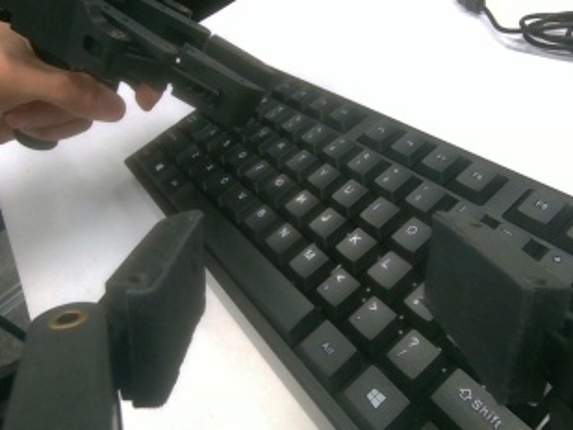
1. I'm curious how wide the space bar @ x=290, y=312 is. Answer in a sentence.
In reality, the space bar @ x=290, y=312 is 16 mm wide.
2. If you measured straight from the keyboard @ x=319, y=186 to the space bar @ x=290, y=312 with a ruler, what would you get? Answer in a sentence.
The Euclidean distance from the keyboard @ x=319, y=186 to the space bar @ x=290, y=312 measures 67 mm.
